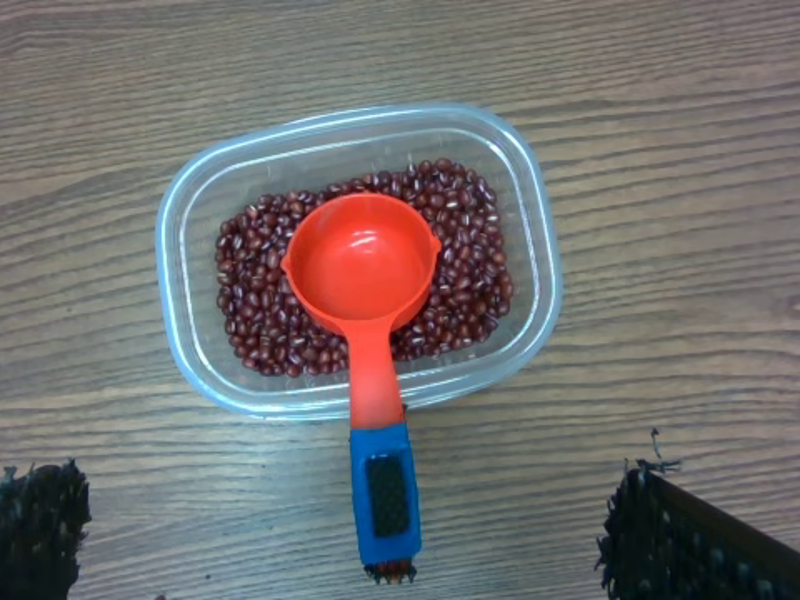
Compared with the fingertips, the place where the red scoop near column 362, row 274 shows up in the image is higher.
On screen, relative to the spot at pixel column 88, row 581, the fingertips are higher.
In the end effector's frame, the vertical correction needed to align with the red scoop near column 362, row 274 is 0.9 inches down.
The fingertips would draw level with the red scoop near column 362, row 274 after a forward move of 6.4 inches.
